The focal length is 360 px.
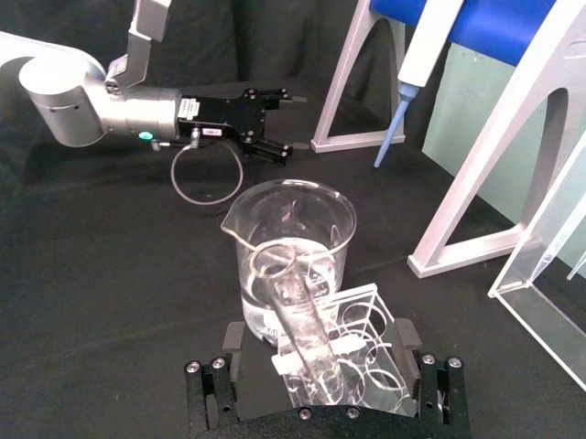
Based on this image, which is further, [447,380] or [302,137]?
[302,137]

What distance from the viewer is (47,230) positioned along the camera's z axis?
417 millimetres

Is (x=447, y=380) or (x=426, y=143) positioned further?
(x=426, y=143)

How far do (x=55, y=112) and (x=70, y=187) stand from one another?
0.479 ft

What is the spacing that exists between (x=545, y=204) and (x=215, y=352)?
30.2 cm

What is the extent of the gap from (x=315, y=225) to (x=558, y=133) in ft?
0.758

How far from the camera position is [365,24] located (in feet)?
1.570

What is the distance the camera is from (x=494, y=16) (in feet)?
0.994

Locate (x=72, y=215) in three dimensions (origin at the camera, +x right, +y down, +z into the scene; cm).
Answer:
(-27.0, -0.6, 44.0)

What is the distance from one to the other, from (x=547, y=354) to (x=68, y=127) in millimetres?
521

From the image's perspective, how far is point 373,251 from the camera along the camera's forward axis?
415 millimetres

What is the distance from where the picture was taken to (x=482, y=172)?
0.310 meters

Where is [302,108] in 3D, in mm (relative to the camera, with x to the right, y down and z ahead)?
(21, -222, 717)

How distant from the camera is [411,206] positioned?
0.481m

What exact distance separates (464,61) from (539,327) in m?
0.670

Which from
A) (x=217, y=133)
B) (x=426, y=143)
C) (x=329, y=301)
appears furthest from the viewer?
(x=426, y=143)

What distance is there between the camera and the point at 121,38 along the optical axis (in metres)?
0.695

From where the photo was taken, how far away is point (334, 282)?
27.7cm

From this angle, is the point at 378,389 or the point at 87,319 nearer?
the point at 378,389

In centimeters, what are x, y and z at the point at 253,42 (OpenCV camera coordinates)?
(-8.5, -38.5, 77.7)

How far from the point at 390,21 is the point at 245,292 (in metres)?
0.420

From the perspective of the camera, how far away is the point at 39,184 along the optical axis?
1.597ft

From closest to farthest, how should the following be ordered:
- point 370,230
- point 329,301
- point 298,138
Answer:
point 329,301 < point 370,230 < point 298,138
